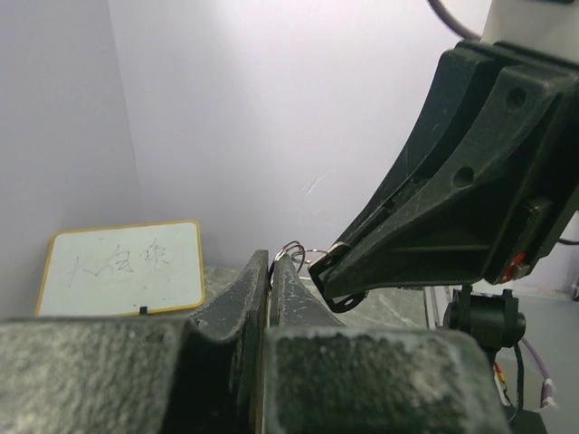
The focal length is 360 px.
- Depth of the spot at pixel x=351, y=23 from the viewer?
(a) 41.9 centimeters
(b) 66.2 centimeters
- (b)
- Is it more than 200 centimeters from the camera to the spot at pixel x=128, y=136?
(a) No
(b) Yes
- (a)
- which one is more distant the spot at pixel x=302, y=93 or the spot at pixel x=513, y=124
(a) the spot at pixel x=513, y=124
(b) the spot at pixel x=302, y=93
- (b)
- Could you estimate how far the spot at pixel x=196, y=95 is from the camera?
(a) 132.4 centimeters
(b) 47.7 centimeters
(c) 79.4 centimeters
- (c)
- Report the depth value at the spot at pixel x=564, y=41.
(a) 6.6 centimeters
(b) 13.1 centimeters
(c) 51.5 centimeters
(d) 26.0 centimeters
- (b)
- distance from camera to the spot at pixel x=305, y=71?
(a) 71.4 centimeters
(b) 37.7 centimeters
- (a)
